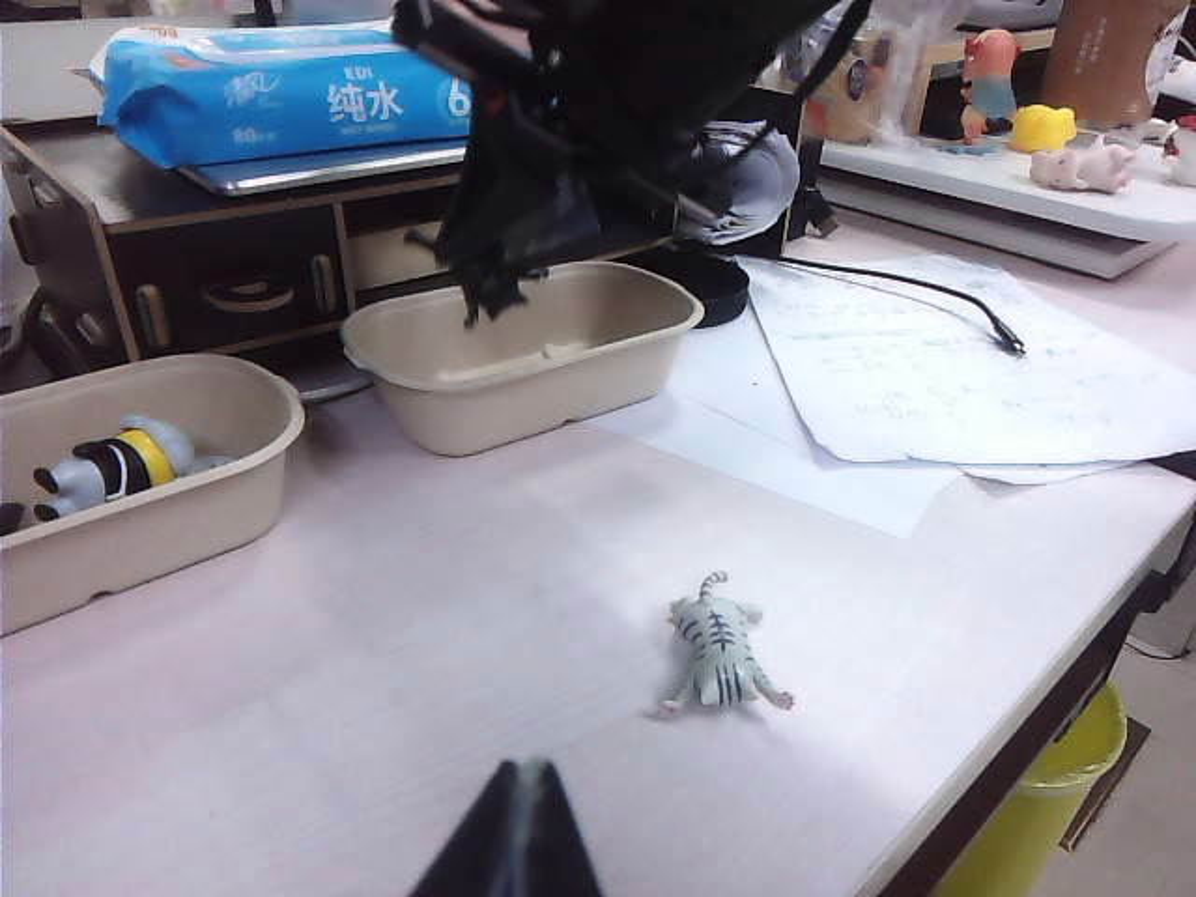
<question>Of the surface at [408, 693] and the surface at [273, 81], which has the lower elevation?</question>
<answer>The surface at [408, 693]</answer>
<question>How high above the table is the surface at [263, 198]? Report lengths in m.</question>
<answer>0.110 m</answer>
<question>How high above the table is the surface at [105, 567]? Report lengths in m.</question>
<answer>0.019 m</answer>
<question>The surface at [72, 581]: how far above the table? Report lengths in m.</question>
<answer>0.018 m</answer>
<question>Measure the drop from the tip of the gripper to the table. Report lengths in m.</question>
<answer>0.144 m</answer>
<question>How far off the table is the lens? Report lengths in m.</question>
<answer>0.227 m</answer>
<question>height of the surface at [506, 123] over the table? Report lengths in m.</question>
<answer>0.165 m</answer>
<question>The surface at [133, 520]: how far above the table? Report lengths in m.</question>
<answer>0.038 m</answer>
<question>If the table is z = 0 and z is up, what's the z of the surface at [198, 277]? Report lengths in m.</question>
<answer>0.081 m</answer>
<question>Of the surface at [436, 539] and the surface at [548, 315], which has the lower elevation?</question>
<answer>The surface at [436, 539]</answer>
